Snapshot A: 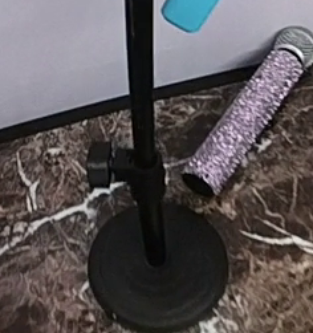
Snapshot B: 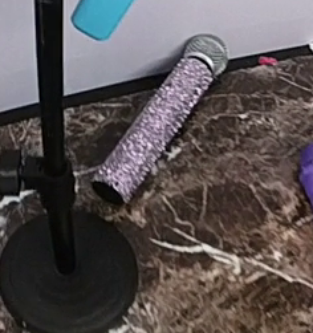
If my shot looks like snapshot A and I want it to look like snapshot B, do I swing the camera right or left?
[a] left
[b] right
b
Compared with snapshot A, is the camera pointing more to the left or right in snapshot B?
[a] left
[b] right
b
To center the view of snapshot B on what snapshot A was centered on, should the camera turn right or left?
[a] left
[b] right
a
